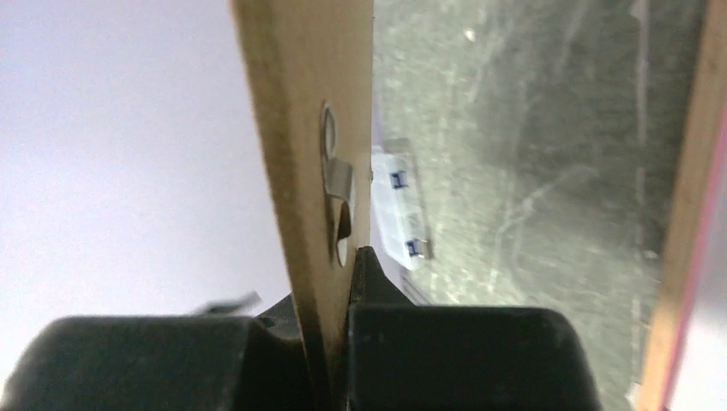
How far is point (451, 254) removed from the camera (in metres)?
0.571

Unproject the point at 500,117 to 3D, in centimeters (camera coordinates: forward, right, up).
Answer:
(37.2, 13.0, 8.6)

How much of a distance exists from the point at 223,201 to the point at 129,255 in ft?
0.595

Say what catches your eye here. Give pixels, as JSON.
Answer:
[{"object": "metal hanger clip", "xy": [336, 184]}, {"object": "brown backing board", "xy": [300, 129]}]

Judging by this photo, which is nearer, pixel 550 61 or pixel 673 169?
pixel 673 169

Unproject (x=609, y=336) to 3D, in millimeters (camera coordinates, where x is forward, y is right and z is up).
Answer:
(313, 204, -113)

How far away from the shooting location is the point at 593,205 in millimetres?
293

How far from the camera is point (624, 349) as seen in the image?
0.302 metres

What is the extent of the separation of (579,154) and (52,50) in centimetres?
70.2

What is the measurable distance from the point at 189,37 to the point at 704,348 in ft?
2.341

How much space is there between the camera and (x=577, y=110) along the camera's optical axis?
28.3 centimetres

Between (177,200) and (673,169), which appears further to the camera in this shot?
(177,200)

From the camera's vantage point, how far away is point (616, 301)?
297 millimetres

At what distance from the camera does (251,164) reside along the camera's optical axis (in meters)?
0.668

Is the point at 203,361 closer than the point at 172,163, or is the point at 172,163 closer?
the point at 203,361

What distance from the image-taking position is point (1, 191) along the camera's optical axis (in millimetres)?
558

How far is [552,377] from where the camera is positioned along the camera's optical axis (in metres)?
0.030

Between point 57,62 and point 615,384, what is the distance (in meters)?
0.801
